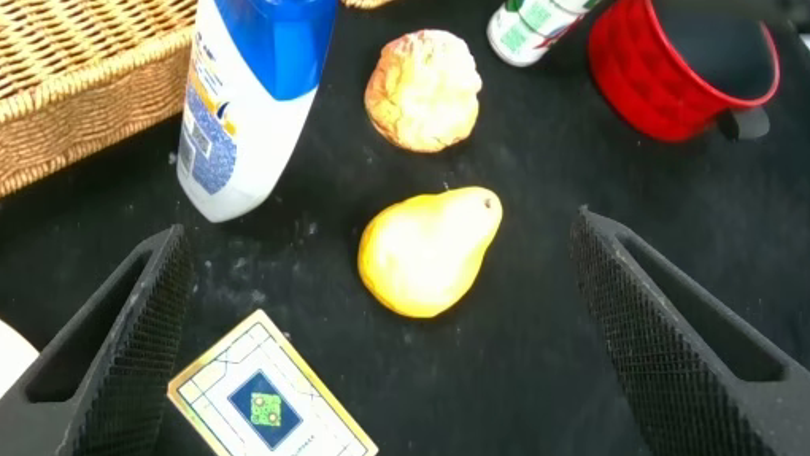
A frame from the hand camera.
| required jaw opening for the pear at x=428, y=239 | 6.4 cm. |
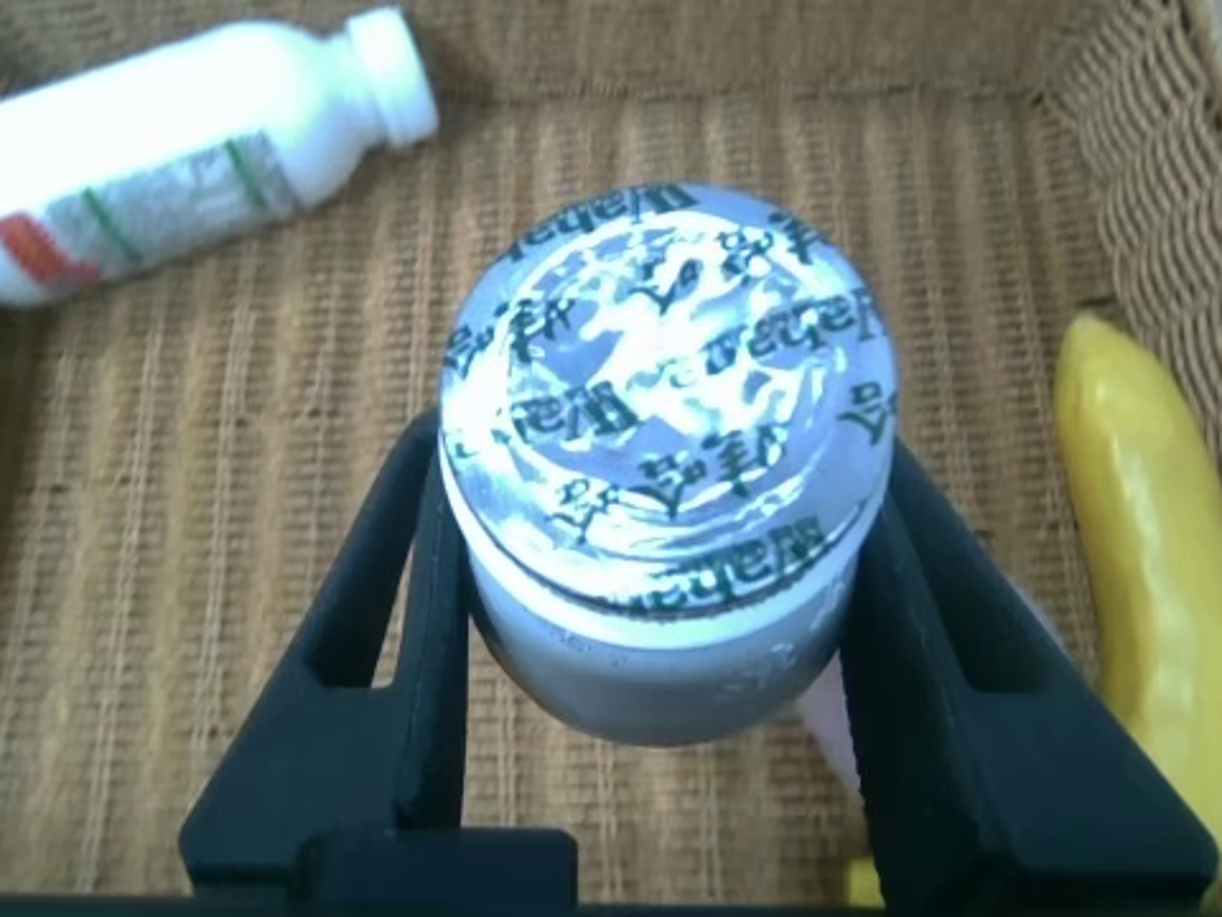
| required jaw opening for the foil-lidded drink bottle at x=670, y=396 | 4.5 cm. |
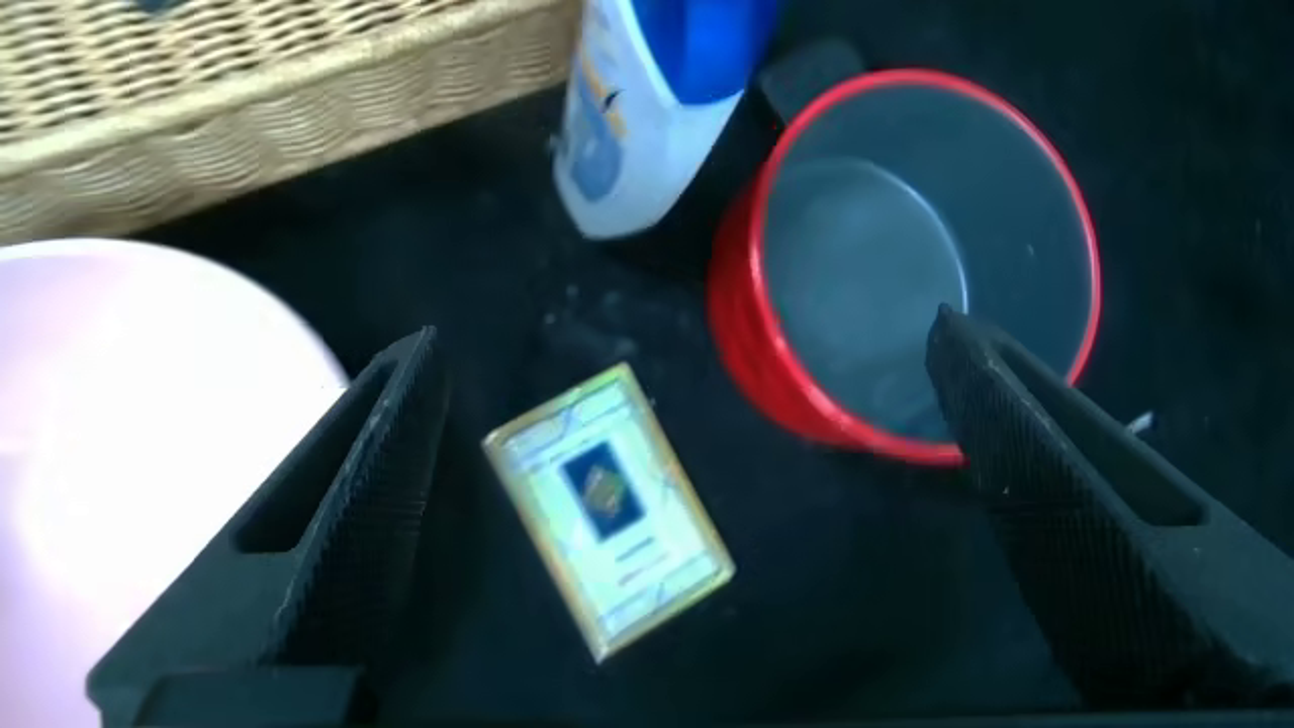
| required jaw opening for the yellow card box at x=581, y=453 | 6.4 cm. |
